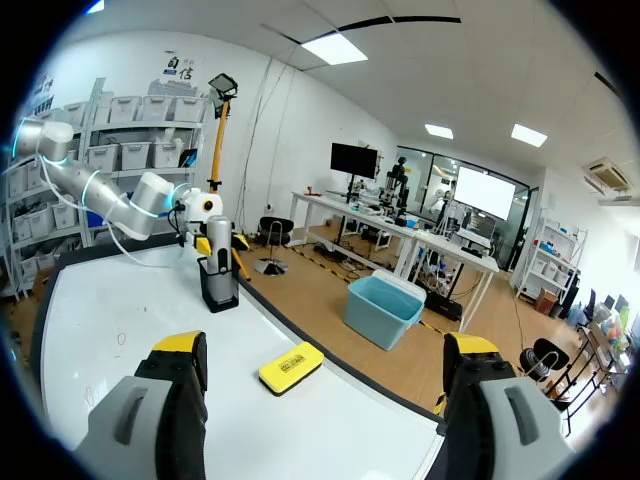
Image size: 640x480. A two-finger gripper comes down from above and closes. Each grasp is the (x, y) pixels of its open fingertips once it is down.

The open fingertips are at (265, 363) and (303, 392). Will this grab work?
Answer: Yes

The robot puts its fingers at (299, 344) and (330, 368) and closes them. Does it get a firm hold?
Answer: No

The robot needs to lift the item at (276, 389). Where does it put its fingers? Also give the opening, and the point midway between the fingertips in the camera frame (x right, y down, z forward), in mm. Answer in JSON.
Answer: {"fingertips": [[277, 356], [308, 388]], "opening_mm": 81, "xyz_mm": [-54, 207, 295]}

